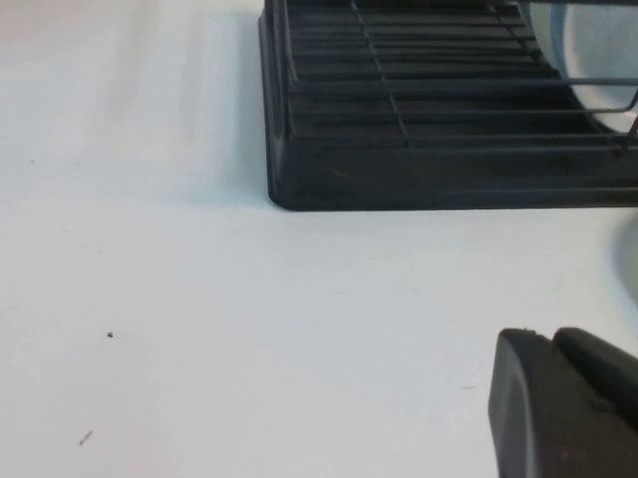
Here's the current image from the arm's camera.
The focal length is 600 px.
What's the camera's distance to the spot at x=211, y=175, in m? 0.417m.
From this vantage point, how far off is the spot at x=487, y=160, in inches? 15.1in.
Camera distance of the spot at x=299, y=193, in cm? 38.2cm.
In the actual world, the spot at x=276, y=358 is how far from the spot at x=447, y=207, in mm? 159mm.
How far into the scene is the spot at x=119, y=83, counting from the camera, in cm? 53.7cm.
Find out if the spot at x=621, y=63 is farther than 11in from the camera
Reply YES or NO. YES.
